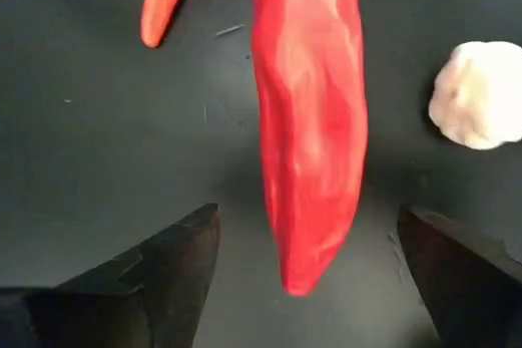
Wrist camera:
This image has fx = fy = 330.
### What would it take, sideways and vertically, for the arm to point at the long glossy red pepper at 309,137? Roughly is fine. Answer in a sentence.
For a straight-on approach to the long glossy red pepper at 309,137, shift the end effector 3 mm to the left and 26 mm up.

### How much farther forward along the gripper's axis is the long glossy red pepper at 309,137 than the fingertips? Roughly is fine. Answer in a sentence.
Projected onto the approach axis, the distance from the fingertips to the long glossy red pepper at 309,137 comes to 10 mm.

